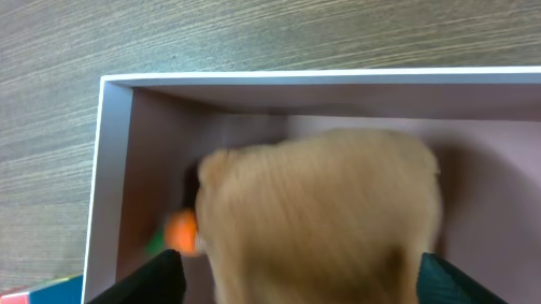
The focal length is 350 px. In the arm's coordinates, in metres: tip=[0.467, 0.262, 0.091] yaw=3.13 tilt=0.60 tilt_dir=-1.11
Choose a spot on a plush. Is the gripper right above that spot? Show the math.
Plush: pixel (318, 207)
Spot straight below the gripper: (319, 251)
Error right in the image: about 0.000 m
Error up in the image: about 0.014 m
Image right, in the arm's axes = (cos(yaw), sin(yaw)) = (cos(3.13), sin(3.13)) = (-1.000, 0.012)
Image up, in the arm's axes = (-sin(yaw), cos(yaw)) = (-0.012, -1.000)
Move = error right * image right + error up * image up = 0.000 * (-1.000, 0.012) + 0.014 * (-0.012, -1.000) = (0.000, -0.014) m
Goal = tip + move = (0.467, 0.262) + (0.000, -0.014) = (0.467, 0.248) m
Length of the move = sqrt(0.000^2 + (-0.014)^2) = 0.014 m
Lined up (within 0.02 m)? 0.014 < 0.02, so yes
